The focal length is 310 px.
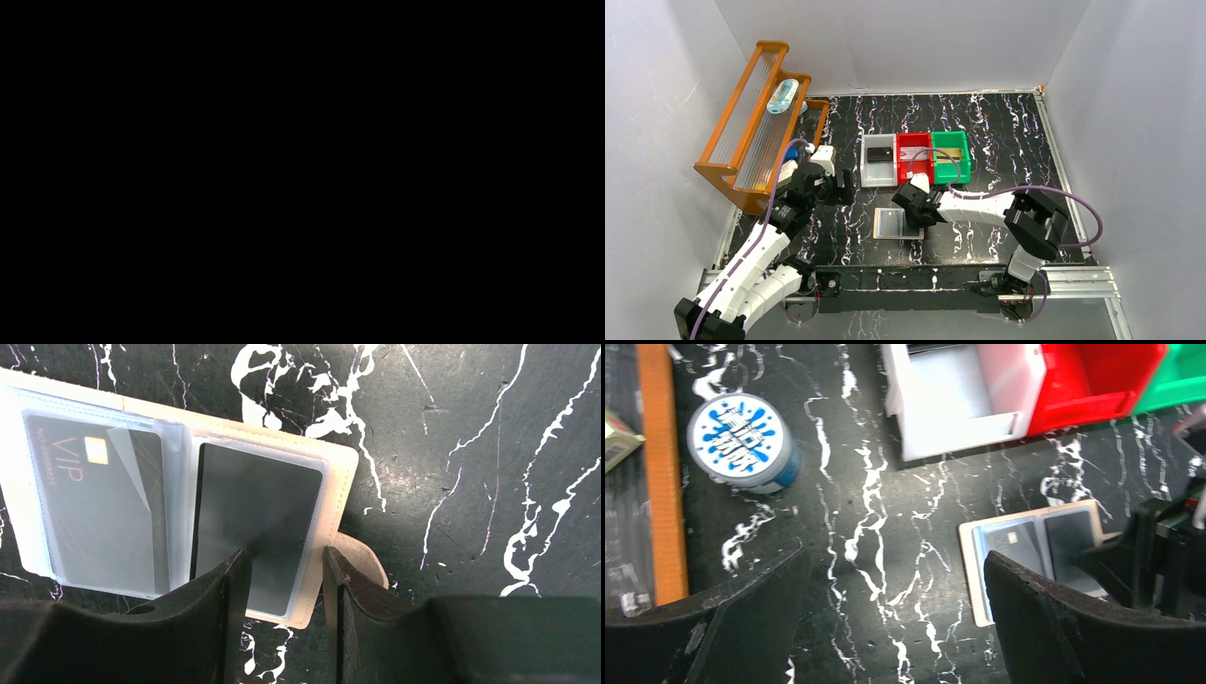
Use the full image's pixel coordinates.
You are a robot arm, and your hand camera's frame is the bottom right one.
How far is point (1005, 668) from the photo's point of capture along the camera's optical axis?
308 mm

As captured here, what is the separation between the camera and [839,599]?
0.286m

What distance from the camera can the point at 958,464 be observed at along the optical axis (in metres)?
0.311

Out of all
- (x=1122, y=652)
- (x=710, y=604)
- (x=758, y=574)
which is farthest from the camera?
(x=758, y=574)

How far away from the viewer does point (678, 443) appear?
0.270 m

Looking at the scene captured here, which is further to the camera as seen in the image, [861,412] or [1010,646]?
[861,412]

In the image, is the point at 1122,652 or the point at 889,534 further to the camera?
the point at 889,534

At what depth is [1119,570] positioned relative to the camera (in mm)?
261

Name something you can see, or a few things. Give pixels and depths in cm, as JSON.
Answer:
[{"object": "blue-and-white round tub", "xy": [740, 439], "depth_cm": 21.3}, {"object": "card holder", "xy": [1012, 539], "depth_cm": 31.3}]

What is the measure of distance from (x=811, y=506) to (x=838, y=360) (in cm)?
14.5

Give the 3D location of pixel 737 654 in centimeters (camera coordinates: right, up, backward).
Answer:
(-4.4, -3.7, -8.2)

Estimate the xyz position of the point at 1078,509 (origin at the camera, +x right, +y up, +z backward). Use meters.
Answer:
(0.192, 0.009, -0.327)

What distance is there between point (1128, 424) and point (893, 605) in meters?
0.334

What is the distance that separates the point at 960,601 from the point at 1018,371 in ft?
0.718

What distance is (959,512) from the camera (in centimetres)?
30.9

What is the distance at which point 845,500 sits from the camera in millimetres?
292

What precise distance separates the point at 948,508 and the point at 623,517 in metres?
0.289

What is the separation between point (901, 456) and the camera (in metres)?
0.302
